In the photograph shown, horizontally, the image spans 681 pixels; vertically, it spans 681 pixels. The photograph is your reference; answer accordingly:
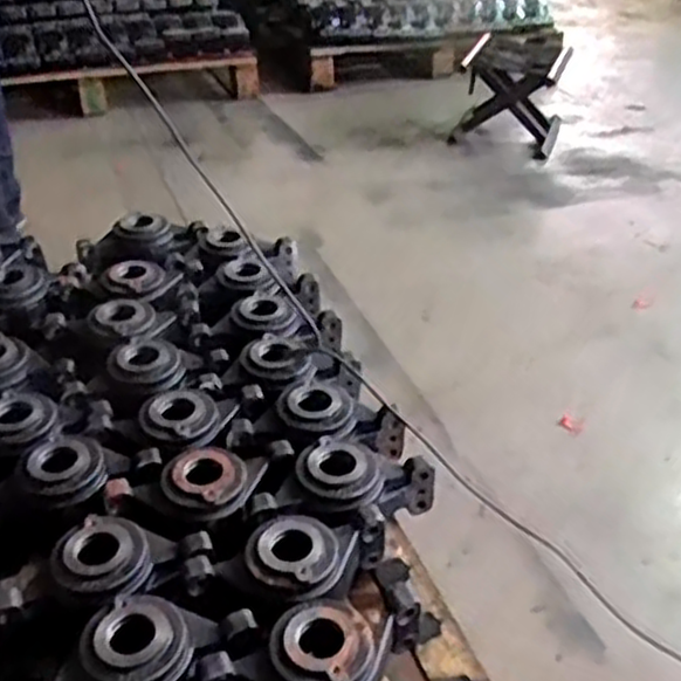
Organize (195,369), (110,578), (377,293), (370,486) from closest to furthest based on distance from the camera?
(110,578) < (370,486) < (195,369) < (377,293)

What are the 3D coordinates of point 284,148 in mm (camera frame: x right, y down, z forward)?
(-142, -492, 2167)

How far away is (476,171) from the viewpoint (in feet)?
6.645

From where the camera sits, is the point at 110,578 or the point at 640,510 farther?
the point at 640,510

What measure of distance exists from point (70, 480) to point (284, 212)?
105.7 cm

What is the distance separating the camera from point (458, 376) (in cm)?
145.6

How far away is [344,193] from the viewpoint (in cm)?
198.4

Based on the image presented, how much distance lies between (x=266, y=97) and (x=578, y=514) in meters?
1.611

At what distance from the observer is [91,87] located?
2.232 m

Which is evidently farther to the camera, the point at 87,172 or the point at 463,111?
the point at 463,111

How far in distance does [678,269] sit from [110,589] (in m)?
1.311

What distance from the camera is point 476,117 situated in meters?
2.181

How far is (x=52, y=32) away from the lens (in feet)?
7.249

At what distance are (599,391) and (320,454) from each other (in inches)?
24.68

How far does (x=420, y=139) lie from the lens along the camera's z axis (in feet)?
7.132

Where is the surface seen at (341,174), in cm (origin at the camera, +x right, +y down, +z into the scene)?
(0.2, -40.0, 204.5)

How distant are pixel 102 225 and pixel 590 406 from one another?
40.99 inches

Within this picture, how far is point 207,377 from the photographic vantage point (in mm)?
1143

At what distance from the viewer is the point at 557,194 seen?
1.940m

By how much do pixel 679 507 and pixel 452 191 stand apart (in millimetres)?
953

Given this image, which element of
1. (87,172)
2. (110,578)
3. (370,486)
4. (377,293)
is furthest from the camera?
(87,172)

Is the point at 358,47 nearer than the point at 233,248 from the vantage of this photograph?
No

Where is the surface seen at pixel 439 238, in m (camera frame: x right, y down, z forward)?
(0.214, -0.221, 1.826)
